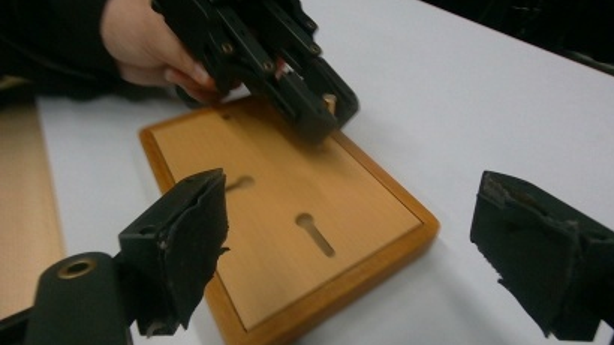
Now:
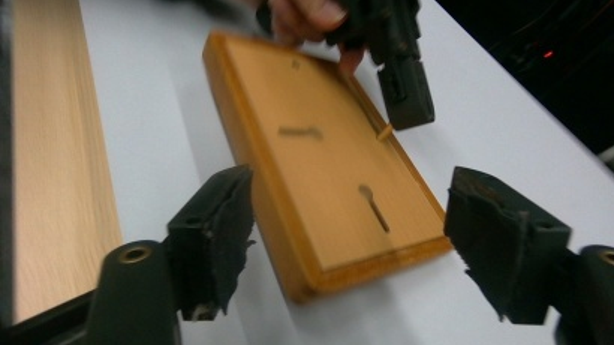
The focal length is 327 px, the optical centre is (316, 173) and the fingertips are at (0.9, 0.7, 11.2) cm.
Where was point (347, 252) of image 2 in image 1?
[278, 299]
